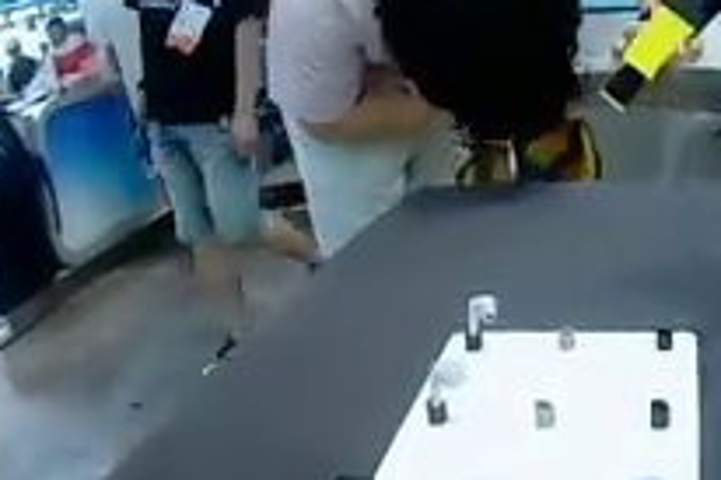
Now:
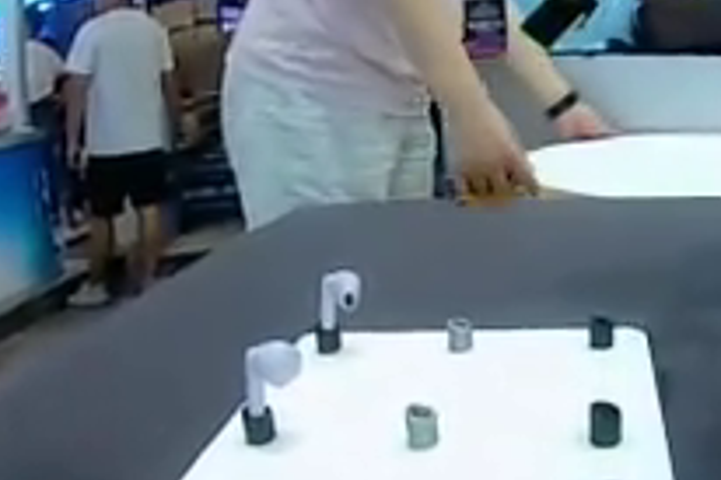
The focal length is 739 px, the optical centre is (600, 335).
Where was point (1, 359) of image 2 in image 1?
[105, 294]
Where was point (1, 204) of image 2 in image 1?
[92, 149]
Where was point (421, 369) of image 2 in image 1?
[540, 365]
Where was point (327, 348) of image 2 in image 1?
[472, 347]
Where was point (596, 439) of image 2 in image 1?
[655, 424]
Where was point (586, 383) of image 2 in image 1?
[650, 380]
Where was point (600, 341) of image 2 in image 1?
[663, 344]
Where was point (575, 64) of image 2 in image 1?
hidden
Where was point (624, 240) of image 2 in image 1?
[691, 231]
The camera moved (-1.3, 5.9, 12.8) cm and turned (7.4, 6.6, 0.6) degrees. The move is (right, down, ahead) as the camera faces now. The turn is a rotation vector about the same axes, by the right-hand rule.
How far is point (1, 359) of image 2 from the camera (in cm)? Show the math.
Match in image 1: (105, 294)
Lens distortion: too large to triangulate
Depth by eye ≈ 214.2 cm
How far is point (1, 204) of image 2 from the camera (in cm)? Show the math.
Match in image 1: (92, 149)
Lens distortion: too large to triangulate
Depth by eye ≈ 233.2 cm
